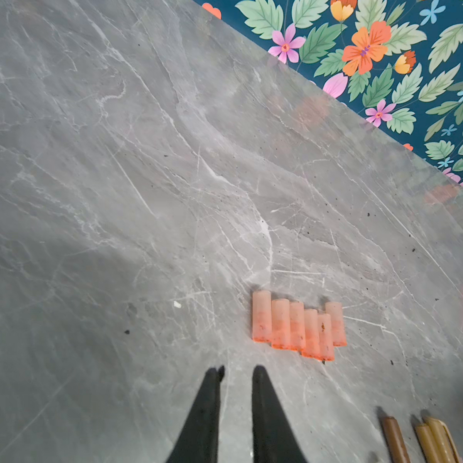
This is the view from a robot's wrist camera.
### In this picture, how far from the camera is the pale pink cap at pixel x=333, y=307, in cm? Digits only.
24.3

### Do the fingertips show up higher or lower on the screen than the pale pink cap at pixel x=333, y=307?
lower

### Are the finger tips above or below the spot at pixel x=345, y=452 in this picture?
above

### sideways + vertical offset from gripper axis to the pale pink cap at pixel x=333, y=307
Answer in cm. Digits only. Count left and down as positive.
(-8.8, 8.0)

